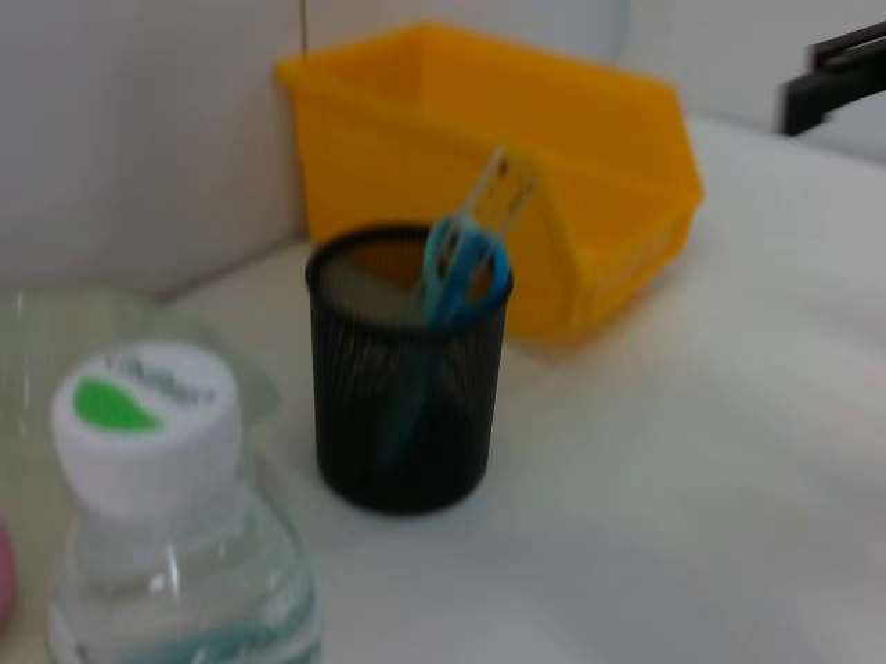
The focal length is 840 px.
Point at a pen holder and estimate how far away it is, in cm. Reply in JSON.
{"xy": [404, 390], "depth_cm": 32.7}
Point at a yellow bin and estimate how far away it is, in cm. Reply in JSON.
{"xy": [404, 111], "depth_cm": 43.6}
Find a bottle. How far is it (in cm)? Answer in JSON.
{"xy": [183, 570], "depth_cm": 16.3}
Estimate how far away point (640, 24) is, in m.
0.787
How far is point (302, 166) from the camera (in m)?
0.521
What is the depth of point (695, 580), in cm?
34.5
